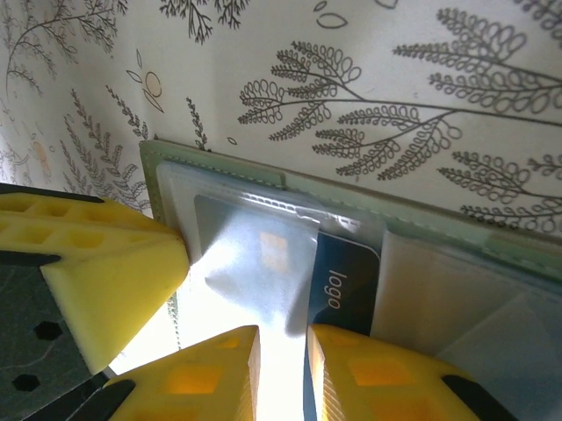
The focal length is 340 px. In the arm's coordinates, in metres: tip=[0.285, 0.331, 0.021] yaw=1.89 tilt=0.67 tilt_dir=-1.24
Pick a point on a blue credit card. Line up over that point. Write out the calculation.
Blue credit card: at (342, 281)
Going straight down, the gripper lands at: (301, 327)
Offset right in the picture ~ 0.012 m
Offset up in the picture ~ 0.021 m
Picture right, in the arm's axes = (cos(yaw), sin(yaw)) = (cos(1.89), sin(1.89)) = (-0.314, 0.949)
Picture up, in the arm's axes = (-sin(yaw), cos(yaw)) = (-0.949, -0.314)
Move = offset right * picture right + offset up * picture up = 0.012 * (-0.314, 0.949) + 0.021 * (-0.949, -0.314) = (-0.024, 0.005) m
Goal = tip + move = (0.285, 0.331) + (-0.024, 0.005) = (0.261, 0.336) m
Length of the move = sqrt((-0.024)**2 + 0.005**2) = 0.025 m
Already lined up (within 0.02 m)? 0.025 >= 0.02, so no
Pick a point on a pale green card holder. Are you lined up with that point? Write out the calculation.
Pale green card holder: at (151, 167)
Going straight down, the gripper lands at: (301, 327)
Offset right in the picture ~ -0.062 m
Offset up in the picture ~ 0.036 m
Picture right, in the arm's axes = (cos(yaw), sin(yaw)) = (cos(1.89), sin(1.89)) = (-0.314, 0.949)
Picture up, in the arm's axes = (-sin(yaw), cos(yaw)) = (-0.949, -0.314)
Move = offset right * picture right + offset up * picture up = -0.062 * (-0.314, 0.949) + 0.036 * (-0.949, -0.314) = (-0.015, -0.070) m
Goal = tip + move = (0.285, 0.331) + (-0.015, -0.070) = (0.270, 0.261) m
Length of the move = sqrt((-0.015)**2 + (-0.070)**2) = 0.072 m
Lined up (within 0.02 m)? 0.072 >= 0.02, so no
